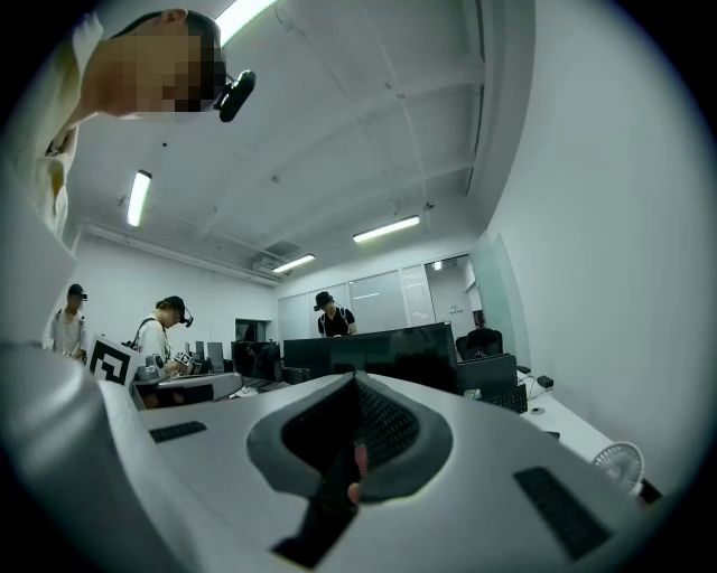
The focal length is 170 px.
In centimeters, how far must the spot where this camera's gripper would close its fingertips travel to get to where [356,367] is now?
81.3

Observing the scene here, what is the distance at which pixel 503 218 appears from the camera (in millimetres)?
1636

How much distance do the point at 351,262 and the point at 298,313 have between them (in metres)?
1.877

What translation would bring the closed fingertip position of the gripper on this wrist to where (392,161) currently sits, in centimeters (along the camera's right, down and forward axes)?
(53.4, -198.9, 211.9)

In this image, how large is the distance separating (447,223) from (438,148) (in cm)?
140.4

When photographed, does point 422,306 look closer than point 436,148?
No

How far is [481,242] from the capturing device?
7.408ft

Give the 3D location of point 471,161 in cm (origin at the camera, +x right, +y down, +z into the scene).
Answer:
(178.0, -199.2, 201.5)

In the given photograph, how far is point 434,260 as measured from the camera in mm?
2965

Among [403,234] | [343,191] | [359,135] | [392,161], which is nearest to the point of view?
[359,135]

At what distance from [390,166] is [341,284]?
8.194 ft

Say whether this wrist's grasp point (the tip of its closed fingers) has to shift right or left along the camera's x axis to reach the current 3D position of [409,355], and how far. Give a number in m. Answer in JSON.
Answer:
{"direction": "right", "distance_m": 0.242}

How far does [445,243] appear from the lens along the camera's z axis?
2930 millimetres

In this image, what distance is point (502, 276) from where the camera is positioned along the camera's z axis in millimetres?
1856

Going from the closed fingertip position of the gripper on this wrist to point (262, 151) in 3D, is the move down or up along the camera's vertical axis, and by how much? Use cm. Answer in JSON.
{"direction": "up", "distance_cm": 179.6}

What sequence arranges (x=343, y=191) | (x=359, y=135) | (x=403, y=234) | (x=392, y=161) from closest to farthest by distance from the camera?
1. (x=359, y=135)
2. (x=392, y=161)
3. (x=343, y=191)
4. (x=403, y=234)

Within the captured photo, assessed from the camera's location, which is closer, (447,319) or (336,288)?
(447,319)

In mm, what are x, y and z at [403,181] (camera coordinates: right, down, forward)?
(728, -1693, 2404)

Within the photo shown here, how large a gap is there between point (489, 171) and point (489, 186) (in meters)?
0.246

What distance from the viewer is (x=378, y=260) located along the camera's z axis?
346.6 centimetres

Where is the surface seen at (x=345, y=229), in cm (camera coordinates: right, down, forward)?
(-30.4, -138.9, 394.7)

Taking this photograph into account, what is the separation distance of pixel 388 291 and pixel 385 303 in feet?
0.796

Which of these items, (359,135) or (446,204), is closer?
(359,135)

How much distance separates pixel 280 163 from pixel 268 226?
1.695 m

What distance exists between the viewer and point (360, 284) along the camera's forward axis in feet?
11.580

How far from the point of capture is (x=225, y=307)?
11.347 feet

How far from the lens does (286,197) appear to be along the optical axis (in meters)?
2.649
